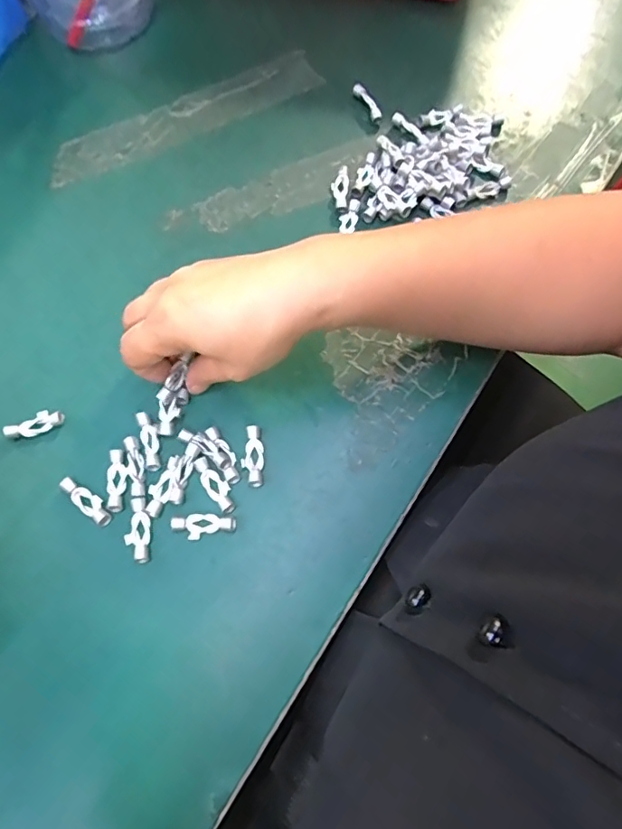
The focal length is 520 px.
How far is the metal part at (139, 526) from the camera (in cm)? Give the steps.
Endpoints: (142, 496), (136, 561)
Physical span ≈ 3.9 cm
Span in the image = sqrt((142 - 136)^2 + (561 - 496)^2) = 65 px
Depth = focal length * physical span / span in the image = 520 * 3.9 / 65 = 31.2 cm
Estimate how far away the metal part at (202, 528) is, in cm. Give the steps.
Endpoints: (172, 530), (234, 519)
Physical span ≈ 3.8 cm
Span in the image = sqrt((234 - 172)^2 + (530 - 519)^2) = 63 px
Depth = focal length * physical span / span in the image = 520 * 3.8 / 63 = 31.4 cm
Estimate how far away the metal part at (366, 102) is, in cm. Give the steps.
Endpoints: (354, 84), (380, 122)
Physical span ≈ 3.7 cm
Span in the image = sqrt((380 - 354)^2 + (122 - 84)^2) = 46 px
Depth = focal length * physical span / span in the image = 520 * 3.7 / 46 = 41.8 cm
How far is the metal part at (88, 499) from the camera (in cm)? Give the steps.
Endpoints: (60, 481), (111, 520)
Physical span ≈ 3.8 cm
Span in the image = sqrt((111 - 60)^2 + (520 - 481)^2) = 64 px
Depth = focal length * physical span / span in the image = 520 * 3.8 / 64 = 30.9 cm
